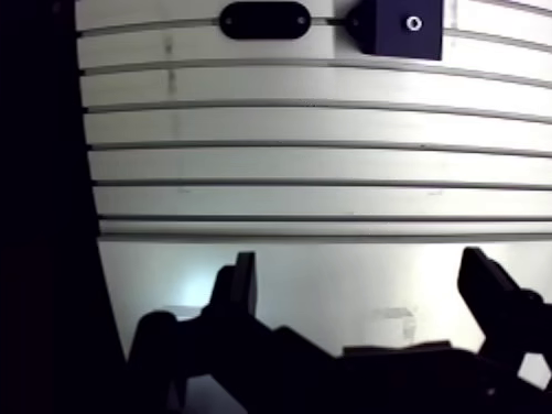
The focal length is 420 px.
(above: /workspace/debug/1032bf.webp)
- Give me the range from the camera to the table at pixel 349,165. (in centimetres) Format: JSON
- {"estimate_cm": 52.5}
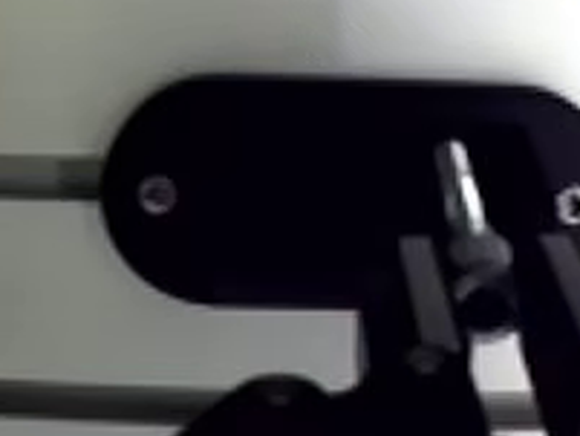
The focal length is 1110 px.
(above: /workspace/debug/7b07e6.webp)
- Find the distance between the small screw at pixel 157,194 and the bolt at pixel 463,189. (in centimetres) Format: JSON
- {"estimate_cm": 5.8}
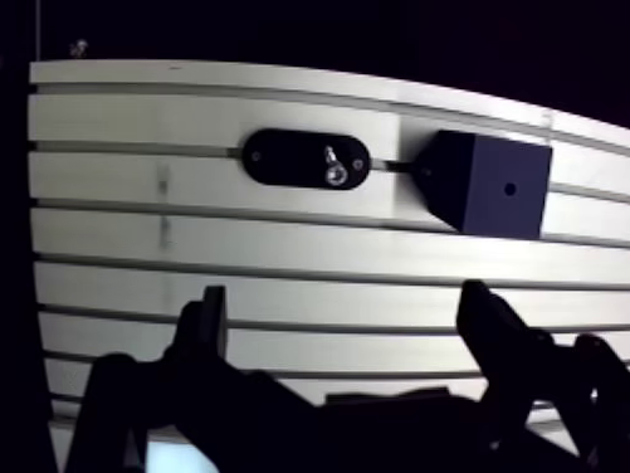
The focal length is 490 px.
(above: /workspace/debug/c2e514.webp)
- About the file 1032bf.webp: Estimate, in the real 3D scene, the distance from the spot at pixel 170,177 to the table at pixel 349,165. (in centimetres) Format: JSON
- {"estimate_cm": 22.9}
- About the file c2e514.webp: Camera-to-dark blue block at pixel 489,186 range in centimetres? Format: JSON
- {"estimate_cm": 34.7}
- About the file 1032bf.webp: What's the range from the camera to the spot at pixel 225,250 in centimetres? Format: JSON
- {"estimate_cm": 55.4}
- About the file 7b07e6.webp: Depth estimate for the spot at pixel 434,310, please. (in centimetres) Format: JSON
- {"estimate_cm": 15.3}
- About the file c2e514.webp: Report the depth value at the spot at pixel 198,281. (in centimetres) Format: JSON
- {"estimate_cm": 40.8}
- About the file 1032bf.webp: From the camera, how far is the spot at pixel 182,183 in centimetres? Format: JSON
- {"estimate_cm": 53.8}
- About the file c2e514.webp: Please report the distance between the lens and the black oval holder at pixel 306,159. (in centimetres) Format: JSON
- {"estimate_cm": 38.2}
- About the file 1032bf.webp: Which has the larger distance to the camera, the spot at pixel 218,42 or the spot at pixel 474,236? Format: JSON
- {"estimate": "spot at pixel 474,236"}
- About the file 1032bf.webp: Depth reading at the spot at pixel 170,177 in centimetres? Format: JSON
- {"estimate_cm": 53.2}
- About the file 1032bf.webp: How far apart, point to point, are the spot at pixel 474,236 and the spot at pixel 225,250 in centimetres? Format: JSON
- {"estimate_cm": 35.0}
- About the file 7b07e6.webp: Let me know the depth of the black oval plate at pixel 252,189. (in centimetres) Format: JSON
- {"estimate_cm": 21.1}
